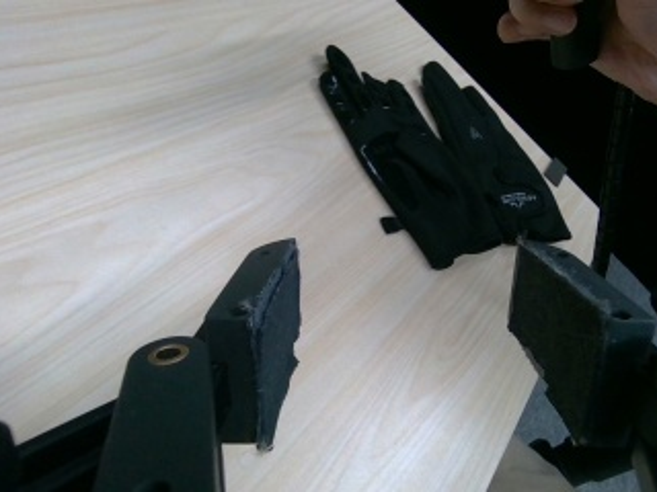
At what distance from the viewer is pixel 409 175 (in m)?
0.355

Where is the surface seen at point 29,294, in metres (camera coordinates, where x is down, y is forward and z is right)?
(0.022, 0.217, -0.137)

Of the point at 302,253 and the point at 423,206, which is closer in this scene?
the point at 302,253

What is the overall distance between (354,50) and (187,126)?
20.2cm

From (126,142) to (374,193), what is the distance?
17.1 centimetres

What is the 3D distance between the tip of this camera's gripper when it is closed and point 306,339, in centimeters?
15.8

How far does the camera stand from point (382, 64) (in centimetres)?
43.4

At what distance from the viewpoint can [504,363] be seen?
12.21 inches

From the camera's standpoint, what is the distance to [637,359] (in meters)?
0.068

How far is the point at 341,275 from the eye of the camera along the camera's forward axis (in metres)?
0.292

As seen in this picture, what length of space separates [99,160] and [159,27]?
133 millimetres

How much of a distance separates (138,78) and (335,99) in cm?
14.4

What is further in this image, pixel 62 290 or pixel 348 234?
pixel 348 234

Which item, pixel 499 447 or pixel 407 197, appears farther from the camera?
pixel 407 197

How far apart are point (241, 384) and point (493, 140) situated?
41.9 centimetres

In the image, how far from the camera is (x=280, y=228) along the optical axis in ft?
0.954

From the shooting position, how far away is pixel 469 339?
1.011 ft

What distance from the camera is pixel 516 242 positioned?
37.9cm

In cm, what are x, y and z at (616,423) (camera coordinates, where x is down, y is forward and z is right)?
(3.1, 7.2, 5.0)

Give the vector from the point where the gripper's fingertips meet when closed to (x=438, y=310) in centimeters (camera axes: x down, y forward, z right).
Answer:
(3.8, 19.7, 5.8)

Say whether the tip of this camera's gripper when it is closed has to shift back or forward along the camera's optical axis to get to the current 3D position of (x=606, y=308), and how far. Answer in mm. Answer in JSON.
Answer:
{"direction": "back", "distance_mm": 42}

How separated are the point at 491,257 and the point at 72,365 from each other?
0.970ft

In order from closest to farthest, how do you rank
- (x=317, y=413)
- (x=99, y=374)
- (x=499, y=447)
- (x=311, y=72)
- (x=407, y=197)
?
1. (x=99, y=374)
2. (x=317, y=413)
3. (x=499, y=447)
4. (x=407, y=197)
5. (x=311, y=72)

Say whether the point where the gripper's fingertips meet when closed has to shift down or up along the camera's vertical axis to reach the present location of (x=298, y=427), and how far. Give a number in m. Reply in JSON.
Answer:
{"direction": "down", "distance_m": 0.087}

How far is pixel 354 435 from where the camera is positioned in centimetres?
24.3

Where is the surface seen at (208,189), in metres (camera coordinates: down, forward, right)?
(-0.035, 0.284, -0.074)

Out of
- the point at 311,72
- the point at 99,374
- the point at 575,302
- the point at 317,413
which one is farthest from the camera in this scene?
the point at 311,72
